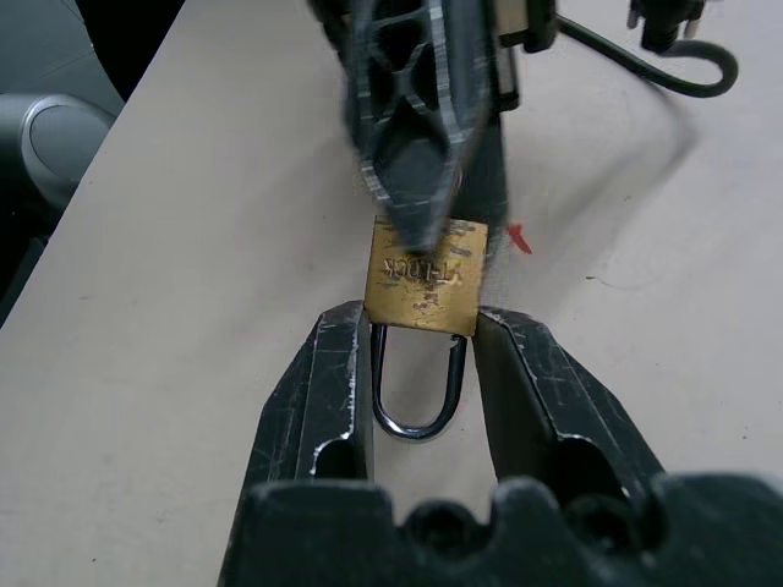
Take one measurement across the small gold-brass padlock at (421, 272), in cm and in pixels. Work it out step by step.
Physical span: about 2.3 cm
Edge pixels: (369, 266), (480, 280)
Span in the image = sqrt((480 - 369)^2 + (280 - 266)^2) = 112 px
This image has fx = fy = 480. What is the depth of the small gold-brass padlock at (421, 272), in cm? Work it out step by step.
Depth = focal length * physical span / span in the image = 480 * 2.3 / 112 = 9.9 cm
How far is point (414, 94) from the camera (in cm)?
8.8
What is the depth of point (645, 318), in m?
0.180
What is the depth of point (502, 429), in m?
0.082
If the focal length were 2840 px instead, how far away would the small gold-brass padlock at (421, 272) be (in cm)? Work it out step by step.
Depth = focal length * physical span / span in the image = 2840 * 2.3 / 112 = 58.3 cm
